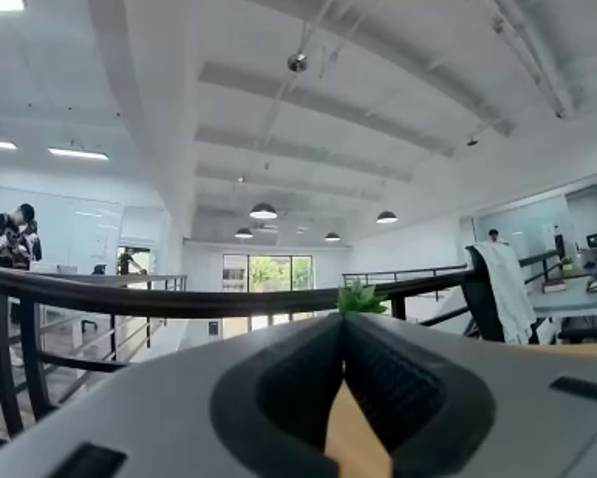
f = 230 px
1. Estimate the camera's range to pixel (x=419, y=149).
Around 4.41 metres
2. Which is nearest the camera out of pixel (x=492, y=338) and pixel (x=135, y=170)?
Pixel (x=492, y=338)
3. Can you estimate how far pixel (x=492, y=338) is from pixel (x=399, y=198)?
Around 5.46 metres
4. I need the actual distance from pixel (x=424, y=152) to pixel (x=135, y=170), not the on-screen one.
Around 6.39 metres
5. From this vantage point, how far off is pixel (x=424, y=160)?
Around 4.89 metres
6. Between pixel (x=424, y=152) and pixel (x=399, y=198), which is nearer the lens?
Pixel (x=424, y=152)
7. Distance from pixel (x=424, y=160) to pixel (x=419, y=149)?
Around 0.62 metres
